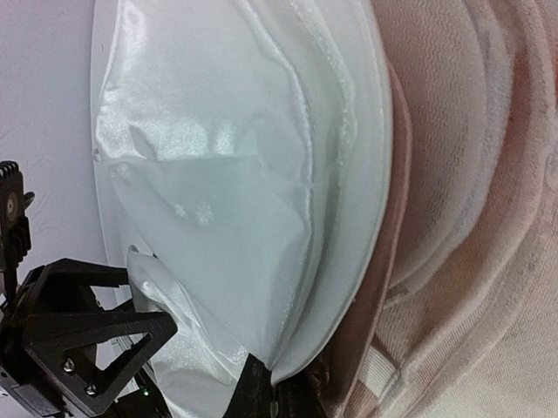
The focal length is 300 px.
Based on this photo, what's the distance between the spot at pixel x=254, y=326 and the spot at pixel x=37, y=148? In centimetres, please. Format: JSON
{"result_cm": 48.6}
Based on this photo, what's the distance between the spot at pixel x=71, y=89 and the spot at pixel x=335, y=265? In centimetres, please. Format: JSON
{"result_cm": 51.9}
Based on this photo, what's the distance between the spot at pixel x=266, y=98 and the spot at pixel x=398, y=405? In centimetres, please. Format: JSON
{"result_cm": 11.6}
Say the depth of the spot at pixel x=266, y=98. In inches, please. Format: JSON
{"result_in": 3.4}
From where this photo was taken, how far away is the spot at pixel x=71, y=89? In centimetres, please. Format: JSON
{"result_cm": 39.2}
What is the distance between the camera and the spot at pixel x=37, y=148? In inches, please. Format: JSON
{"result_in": 14.7}
